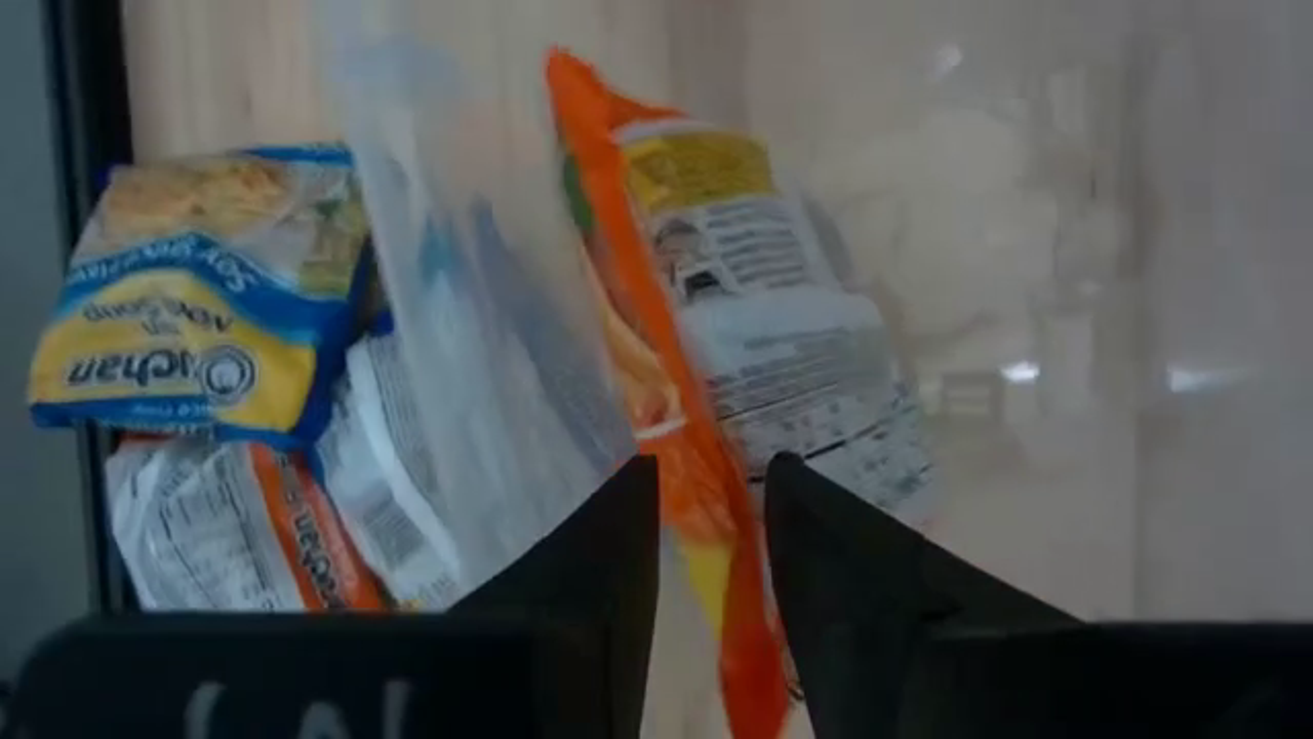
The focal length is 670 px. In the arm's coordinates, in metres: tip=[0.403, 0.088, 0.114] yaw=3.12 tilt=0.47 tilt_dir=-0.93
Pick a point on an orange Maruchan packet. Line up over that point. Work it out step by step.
Orange Maruchan packet: pixel (706, 391)
Spot straight below the gripper: (722, 491)
Gap right in the image ~ -0.002 m
Gap up in the image ~ 0.017 m
Image right, in the arm's axes = (cos(yaw), sin(yaw)) = (cos(3.12), sin(3.12)) = (-1.000, 0.022)
Image up, in the arm's axes = (-sin(yaw), cos(yaw)) = (-0.022, -1.000)
Move = gap right * image right + gap up * image up = -0.002 * (-1.000, 0.022) + 0.017 * (-0.022, -1.000) = (0.002, -0.017) m
Goal = tip + move = (0.403, 0.088) + (0.002, -0.017) = (0.405, 0.071) m
Length of the move = sqrt(0.002**2 + (-0.017)**2) = 0.017 m
Lined up to begin with (within 0.02 m)? 0.017 < 0.02, so yes
